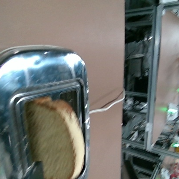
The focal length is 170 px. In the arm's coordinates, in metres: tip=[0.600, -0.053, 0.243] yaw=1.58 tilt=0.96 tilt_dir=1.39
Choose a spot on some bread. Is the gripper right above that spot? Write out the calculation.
Bread: at (54, 143)
Going straight down, the gripper lands at: (44, 149)
Offset right in the picture ≈ 0.006 m
Offset up in the picture ≈ 0.008 m
Picture right, in the arm's axes = (cos(yaw), sin(yaw)) = (cos(1.58), sin(1.58)) = (-0.009, 1.000)
Picture up, in the arm's axes = (-sin(yaw), cos(yaw)) = (-1.000, -0.009)
Move = offset right * picture right + offset up * picture up = 0.006 * (-0.009, 1.000) + 0.008 * (-1.000, -0.009) = (-0.008, 0.006) m
Target = tip + move = (0.600, -0.053) + (-0.008, 0.006) = (0.592, -0.047) m
Distance to move = sqrt((-0.008)^2 + 0.006^2) = 0.010 m
Lined up (within 0.02 m)? 0.010 < 0.02, so yes
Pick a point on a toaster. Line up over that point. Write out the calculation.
Toaster: at (37, 69)
Going straight down, the gripper lands at: (44, 149)
Offset right in the picture ≈ 0.006 m, ignoring height (the point only appears left of the landing spot because of the viewpoint)
Offset up in the picture ≈ 0.091 m
Picture right, in the arm's axes = (cos(yaw), sin(yaw)) = (cos(1.58), sin(1.58)) = (-0.009, 1.000)
Picture up, in the arm's axes = (-sin(yaw), cos(yaw)) = (-1.000, -0.009)
Move = offset right * picture right + offset up * picture up = 0.006 * (-0.009, 1.000) + 0.091 * (-1.000, -0.009) = (-0.091, 0.005) m
Target = tip + move = (0.600, -0.053) + (-0.091, 0.005) = (0.509, -0.048) m
Distance to move = sqrt((-0.091)^2 + 0.005^2) = 0.091 m
Lined up to begin with (within 0.02 m)? 0.091 >= 0.02, so no
